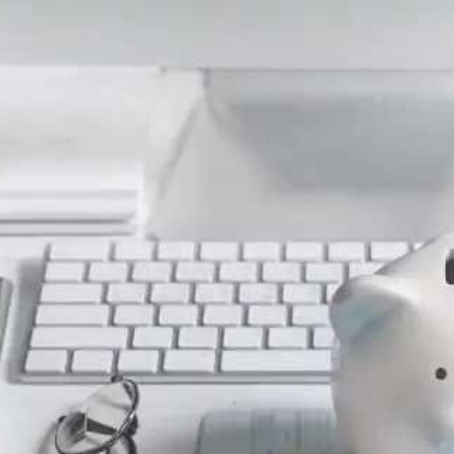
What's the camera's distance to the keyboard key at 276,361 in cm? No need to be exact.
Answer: Approximately 66 centimetres.
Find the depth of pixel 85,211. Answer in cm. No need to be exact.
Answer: Approximately 72 centimetres.
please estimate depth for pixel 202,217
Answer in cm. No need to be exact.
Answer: Approximately 72 centimetres.
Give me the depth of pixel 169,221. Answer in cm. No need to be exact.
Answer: Approximately 72 centimetres.
